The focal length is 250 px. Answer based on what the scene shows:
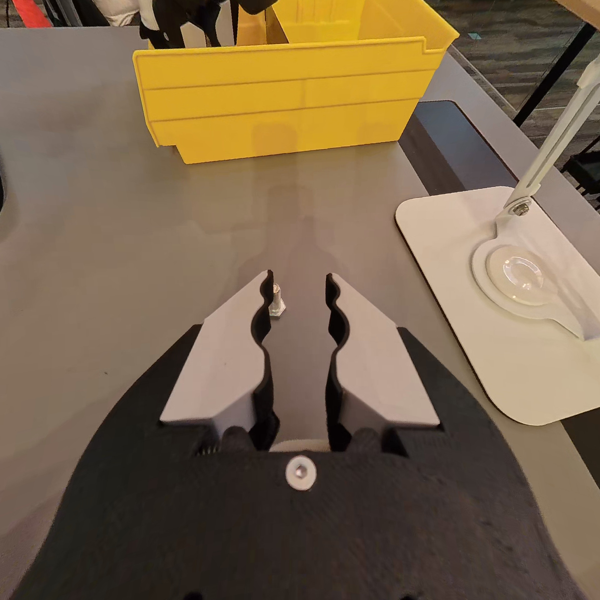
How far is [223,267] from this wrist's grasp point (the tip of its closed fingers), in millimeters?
105

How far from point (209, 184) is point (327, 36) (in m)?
0.295

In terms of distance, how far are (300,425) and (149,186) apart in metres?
0.279

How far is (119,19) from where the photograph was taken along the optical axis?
142.5 centimetres

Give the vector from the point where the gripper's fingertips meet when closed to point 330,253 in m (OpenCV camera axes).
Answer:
(0.029, -0.030, 0.090)

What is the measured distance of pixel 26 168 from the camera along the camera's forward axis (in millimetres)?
269

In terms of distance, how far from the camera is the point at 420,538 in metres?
0.042

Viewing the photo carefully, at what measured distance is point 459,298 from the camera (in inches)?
8.80

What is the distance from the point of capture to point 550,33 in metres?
3.210

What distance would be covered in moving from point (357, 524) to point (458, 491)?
0.021 m

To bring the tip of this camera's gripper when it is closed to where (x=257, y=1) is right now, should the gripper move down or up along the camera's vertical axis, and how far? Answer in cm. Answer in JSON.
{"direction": "up", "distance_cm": 20.9}

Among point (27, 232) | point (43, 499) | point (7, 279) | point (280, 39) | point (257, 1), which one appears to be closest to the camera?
point (43, 499)

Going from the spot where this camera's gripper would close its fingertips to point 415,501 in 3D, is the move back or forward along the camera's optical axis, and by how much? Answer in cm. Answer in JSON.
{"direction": "back", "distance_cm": 10.6}

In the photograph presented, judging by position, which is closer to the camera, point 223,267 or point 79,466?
point 79,466

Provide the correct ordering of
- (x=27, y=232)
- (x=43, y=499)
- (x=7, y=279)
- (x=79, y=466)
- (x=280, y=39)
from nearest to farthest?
(x=79, y=466) < (x=43, y=499) < (x=7, y=279) < (x=27, y=232) < (x=280, y=39)

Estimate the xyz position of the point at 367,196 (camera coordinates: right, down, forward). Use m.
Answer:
(0.075, -0.114, 0.278)

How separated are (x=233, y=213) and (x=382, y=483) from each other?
25.7cm

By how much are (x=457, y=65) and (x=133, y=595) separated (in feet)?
2.127

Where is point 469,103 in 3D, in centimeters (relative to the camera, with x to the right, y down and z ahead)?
(25.1, -29.0, 37.2)

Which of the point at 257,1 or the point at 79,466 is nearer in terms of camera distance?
the point at 79,466

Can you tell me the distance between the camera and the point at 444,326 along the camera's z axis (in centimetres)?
21.5

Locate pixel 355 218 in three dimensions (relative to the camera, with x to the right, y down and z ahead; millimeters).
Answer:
(58, -85, 263)

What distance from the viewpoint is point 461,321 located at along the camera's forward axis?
21.3 centimetres

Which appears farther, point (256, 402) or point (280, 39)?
point (280, 39)

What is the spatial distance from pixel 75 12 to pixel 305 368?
6.331 feet

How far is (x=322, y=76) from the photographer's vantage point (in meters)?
0.232

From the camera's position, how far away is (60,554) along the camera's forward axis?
0.042 m
